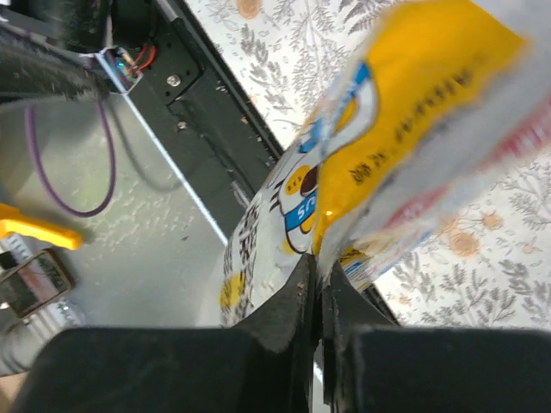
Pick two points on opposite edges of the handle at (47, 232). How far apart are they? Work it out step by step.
Real size ~ 12.2 cm
Edge pixels: (5, 220), (82, 242)
Size in the image = sqrt((82 - 5)**2 + (242 - 220)**2) = 80 px
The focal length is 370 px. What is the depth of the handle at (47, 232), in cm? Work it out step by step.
Distance from the camera = focal length * real size / size in the image = 370 * 12.2 / 80 = 56.4 cm
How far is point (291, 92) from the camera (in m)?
0.425
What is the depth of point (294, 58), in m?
0.415
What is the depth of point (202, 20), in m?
0.435
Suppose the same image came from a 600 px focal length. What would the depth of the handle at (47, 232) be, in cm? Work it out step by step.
Distance from the camera = focal length * real size / size in the image = 600 * 12.2 / 80 = 91.5 cm
